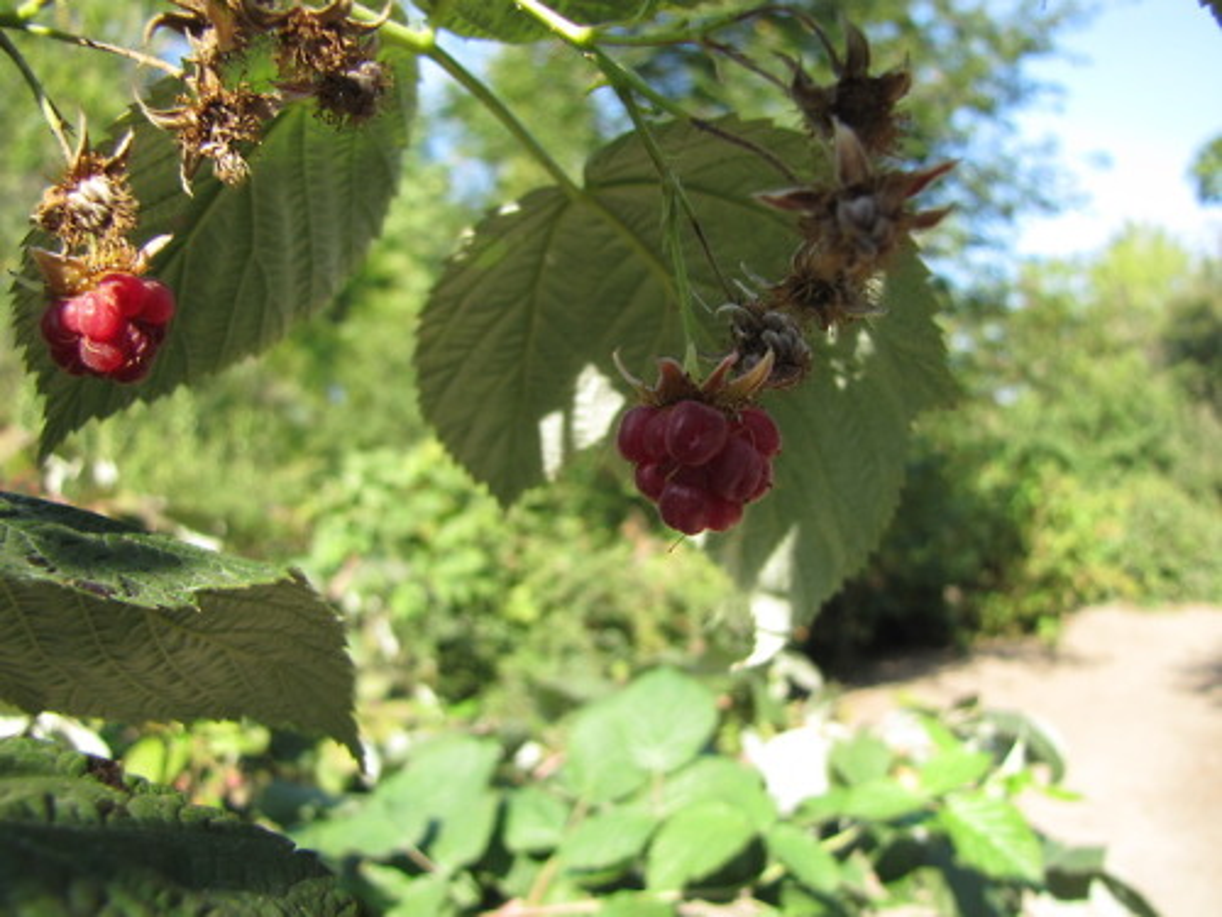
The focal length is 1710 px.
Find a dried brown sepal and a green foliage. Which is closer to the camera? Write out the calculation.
Dried brown sepal: pixel (702, 390), depth ≈ 15.1 cm
Green foliage: pixel (235, 250), depth ≈ 19.1 cm
Depths: 15.1 < 19.1
Answer: dried brown sepal
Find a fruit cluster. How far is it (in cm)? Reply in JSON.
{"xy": [700, 460], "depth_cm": 14.6}
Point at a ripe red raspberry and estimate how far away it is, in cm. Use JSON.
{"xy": [108, 328], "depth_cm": 15.6}
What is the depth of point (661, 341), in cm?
19.1
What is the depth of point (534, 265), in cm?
20.3
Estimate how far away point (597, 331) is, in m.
0.199
